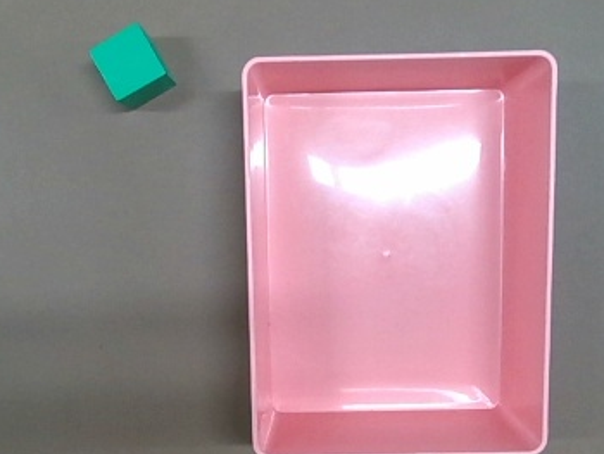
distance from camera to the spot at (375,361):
627 mm
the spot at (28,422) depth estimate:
633 mm
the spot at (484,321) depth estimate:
624 mm
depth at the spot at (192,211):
627 mm
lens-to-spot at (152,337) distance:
630 mm
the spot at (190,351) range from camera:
630 mm
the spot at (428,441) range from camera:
560 mm
